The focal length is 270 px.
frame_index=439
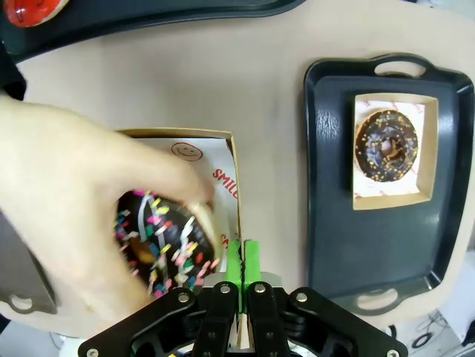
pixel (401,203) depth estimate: 32 centimeters
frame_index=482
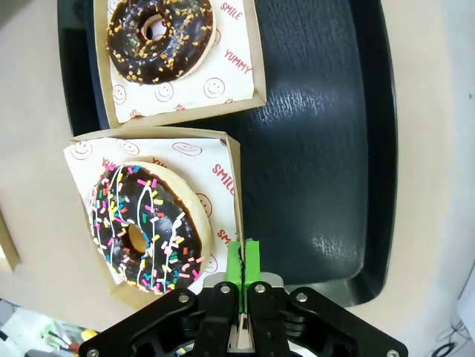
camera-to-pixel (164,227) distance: 14 centimeters
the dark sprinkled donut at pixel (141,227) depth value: 15 centimeters
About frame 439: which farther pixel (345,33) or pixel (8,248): pixel (8,248)
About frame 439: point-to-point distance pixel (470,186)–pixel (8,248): 90 centimeters
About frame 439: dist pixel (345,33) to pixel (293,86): 10 centimeters
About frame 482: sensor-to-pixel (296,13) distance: 18 centimeters
